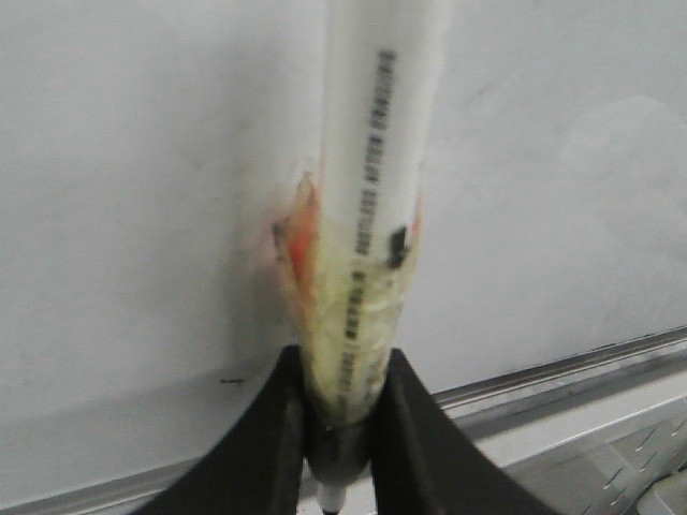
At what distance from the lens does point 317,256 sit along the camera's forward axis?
0.077m

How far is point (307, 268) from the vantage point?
0.270ft

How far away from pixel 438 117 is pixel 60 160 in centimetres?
6.4

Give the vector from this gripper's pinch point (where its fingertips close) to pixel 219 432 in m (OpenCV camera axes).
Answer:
(-0.030, 0.014, 0.012)

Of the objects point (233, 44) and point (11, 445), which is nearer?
point (233, 44)

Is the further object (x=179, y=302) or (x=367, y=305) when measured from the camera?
(x=179, y=302)

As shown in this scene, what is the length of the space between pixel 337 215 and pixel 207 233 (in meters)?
0.033

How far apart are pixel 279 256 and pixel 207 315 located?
0.021 meters

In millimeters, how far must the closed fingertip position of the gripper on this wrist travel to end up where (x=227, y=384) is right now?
26

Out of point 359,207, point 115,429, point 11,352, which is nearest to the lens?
point 359,207

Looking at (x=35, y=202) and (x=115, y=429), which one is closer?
(x=35, y=202)

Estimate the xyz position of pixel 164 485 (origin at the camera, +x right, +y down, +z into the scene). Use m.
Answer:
(-0.043, 0.060, 0.128)

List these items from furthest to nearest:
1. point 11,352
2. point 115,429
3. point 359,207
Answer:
1. point 115,429
2. point 11,352
3. point 359,207

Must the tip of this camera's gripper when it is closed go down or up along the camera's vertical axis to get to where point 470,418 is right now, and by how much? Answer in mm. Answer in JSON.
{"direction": "down", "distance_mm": 28}

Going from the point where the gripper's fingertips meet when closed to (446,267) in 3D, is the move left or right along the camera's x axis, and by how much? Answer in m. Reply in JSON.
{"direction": "right", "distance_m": 0.025}

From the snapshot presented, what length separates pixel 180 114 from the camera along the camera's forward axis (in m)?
0.078

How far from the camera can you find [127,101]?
2.92 inches

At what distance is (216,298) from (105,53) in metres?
0.049

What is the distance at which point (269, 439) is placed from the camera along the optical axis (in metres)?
0.077

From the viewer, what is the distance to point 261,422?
0.269 feet

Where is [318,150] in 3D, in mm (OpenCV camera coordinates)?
(-5, -15, 93)

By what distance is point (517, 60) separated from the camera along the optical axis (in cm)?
10.0

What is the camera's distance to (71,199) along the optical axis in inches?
3.10

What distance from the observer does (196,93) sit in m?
0.078

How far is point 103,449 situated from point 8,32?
8.6 centimetres

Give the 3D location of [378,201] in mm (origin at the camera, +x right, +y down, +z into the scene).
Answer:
(4, -4, 66)

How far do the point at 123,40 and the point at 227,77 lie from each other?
0.014 metres
